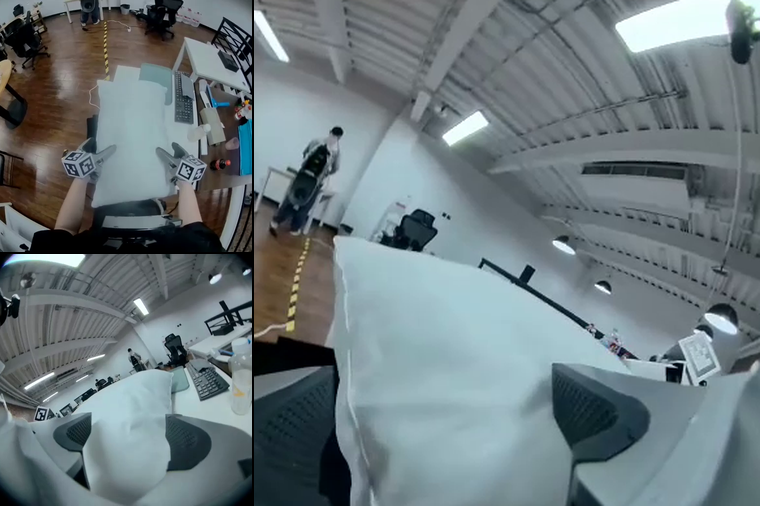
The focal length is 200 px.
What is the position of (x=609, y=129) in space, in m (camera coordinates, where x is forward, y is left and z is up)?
(2.153, -1.282, 1.446)

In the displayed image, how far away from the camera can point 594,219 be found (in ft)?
14.02

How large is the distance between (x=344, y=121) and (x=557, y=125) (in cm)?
364.8

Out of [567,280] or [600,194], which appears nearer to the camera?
[600,194]

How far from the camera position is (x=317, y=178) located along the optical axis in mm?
1705

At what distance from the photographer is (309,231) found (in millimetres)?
2304

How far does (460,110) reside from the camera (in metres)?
3.00

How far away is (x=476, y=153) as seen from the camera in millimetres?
4079

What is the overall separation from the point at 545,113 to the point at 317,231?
4.17 m

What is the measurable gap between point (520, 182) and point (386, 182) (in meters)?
3.11

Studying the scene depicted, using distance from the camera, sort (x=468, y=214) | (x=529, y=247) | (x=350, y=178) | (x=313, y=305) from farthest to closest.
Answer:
(x=529, y=247), (x=468, y=214), (x=350, y=178), (x=313, y=305)

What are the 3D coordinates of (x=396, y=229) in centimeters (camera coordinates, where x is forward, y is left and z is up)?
(233.2, 144.8, 33.9)

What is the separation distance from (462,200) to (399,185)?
4.664 ft

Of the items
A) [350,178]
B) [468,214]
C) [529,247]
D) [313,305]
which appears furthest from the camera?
[529,247]

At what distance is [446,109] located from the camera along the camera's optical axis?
2.37 metres

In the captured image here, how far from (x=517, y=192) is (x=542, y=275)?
2.47 meters

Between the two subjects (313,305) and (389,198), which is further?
(389,198)

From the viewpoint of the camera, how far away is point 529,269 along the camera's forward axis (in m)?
4.51

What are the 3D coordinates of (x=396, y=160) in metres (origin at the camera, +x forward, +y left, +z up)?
(3.186, 2.002, 1.835)

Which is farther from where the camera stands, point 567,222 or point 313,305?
point 567,222

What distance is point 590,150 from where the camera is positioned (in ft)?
7.77

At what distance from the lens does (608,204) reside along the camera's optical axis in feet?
12.37

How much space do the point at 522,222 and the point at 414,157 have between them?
10.058 ft
